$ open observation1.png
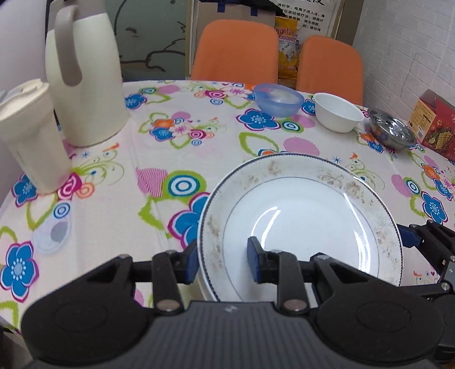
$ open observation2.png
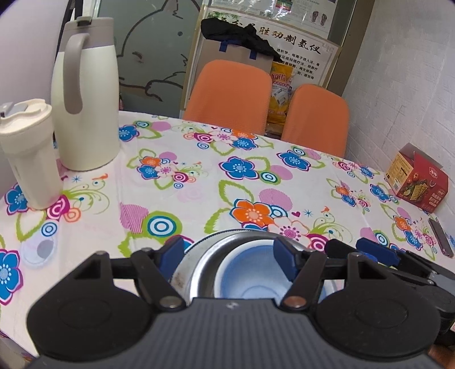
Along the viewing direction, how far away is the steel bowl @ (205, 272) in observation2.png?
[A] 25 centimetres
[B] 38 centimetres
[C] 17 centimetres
C
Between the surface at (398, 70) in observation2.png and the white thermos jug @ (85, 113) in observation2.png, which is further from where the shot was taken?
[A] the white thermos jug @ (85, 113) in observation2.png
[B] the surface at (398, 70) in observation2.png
B
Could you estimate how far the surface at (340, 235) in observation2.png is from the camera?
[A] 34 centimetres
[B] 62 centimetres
A
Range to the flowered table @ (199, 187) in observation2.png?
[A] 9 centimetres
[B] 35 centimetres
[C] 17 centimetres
B
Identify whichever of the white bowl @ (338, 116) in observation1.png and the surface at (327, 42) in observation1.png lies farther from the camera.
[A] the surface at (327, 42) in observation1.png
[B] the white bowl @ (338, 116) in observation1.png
A
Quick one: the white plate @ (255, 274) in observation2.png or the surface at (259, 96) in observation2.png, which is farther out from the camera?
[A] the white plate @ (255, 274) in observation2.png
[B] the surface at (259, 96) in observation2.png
B
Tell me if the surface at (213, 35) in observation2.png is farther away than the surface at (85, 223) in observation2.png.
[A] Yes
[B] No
A
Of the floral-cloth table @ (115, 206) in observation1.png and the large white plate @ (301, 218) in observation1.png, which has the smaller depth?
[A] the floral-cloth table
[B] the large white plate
B
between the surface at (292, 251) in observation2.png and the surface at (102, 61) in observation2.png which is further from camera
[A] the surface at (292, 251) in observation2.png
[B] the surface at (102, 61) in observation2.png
B
